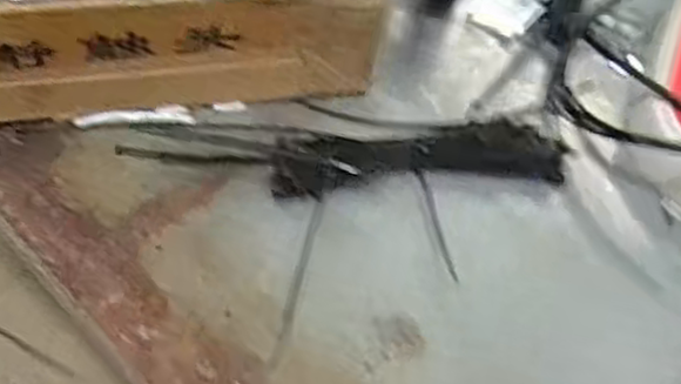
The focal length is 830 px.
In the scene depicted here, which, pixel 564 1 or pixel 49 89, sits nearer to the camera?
pixel 49 89

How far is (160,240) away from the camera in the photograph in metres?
0.501

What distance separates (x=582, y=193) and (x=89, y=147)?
1.034 feet

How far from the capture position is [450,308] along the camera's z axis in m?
0.506

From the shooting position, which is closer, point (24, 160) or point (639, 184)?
point (24, 160)

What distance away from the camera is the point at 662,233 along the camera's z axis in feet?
1.853

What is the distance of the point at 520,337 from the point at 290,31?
22.3 cm

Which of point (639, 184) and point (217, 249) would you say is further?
point (639, 184)

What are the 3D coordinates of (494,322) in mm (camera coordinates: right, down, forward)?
(83, 72, 506)

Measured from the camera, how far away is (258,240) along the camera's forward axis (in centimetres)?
50.2

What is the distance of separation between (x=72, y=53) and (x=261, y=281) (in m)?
0.182

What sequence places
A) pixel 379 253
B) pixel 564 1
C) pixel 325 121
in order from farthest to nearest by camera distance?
pixel 564 1, pixel 325 121, pixel 379 253

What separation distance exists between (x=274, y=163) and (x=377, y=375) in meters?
0.141

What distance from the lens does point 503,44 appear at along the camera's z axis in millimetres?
632

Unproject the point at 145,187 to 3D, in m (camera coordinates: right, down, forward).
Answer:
(-0.126, -0.002, 0.524)

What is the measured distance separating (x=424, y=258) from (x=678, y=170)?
0.551 ft

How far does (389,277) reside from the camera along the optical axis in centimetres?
50.7

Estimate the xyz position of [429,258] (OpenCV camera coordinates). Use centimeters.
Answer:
(4.9, 3.9, 51.9)

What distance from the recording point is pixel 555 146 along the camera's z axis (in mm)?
572

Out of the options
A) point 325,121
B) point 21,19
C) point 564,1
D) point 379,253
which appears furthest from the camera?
point 564,1

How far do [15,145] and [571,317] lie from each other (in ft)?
1.160

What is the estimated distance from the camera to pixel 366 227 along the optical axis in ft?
1.701

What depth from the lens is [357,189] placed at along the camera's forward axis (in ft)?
1.736
